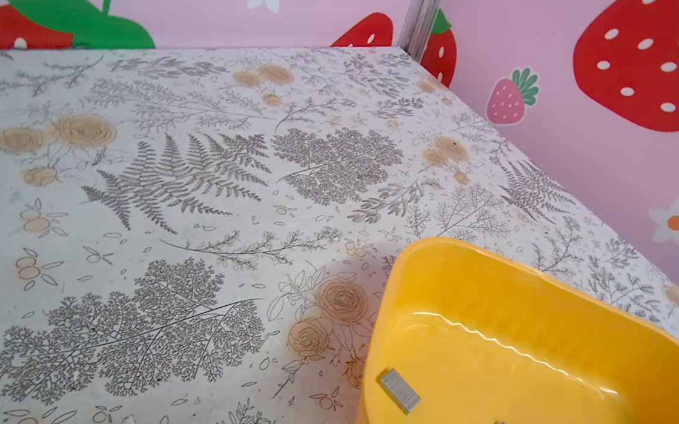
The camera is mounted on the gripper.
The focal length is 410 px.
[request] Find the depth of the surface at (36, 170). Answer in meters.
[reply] Approximately 0.321 meters.
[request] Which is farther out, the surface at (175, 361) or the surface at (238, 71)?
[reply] The surface at (238, 71).
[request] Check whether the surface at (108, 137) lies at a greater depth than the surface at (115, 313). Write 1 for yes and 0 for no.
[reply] 1
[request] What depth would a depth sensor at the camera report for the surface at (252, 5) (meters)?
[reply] Approximately 0.548 meters.
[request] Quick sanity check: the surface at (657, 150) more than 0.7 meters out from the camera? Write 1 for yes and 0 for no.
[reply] 0
